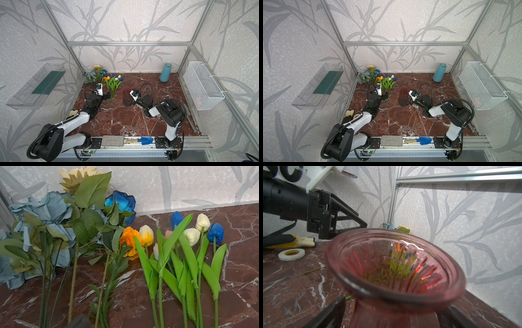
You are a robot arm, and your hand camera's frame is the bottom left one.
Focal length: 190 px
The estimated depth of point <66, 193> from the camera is 43.2 cm.
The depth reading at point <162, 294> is 33.8 cm.
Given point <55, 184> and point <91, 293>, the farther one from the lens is point <55, 184>.
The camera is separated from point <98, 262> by 42.2 cm.
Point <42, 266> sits 38.9 cm from the camera.
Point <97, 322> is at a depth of 31.7 cm.
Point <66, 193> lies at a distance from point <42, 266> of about 14.0 cm.
